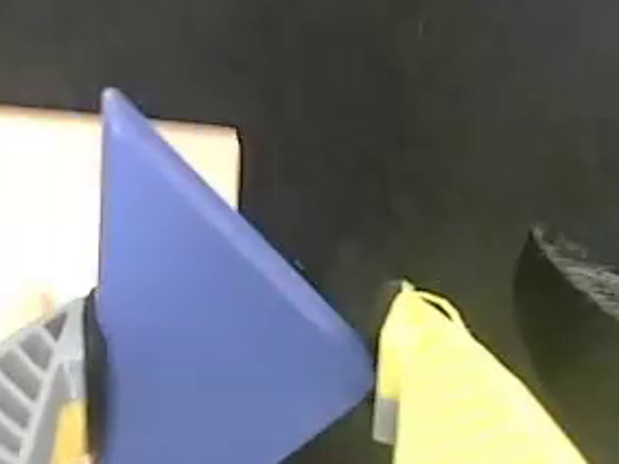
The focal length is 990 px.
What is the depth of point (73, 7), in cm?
20.7
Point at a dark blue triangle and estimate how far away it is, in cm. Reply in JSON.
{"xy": [230, 362], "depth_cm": 12.1}
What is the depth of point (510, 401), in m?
0.107
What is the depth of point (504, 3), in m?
0.244
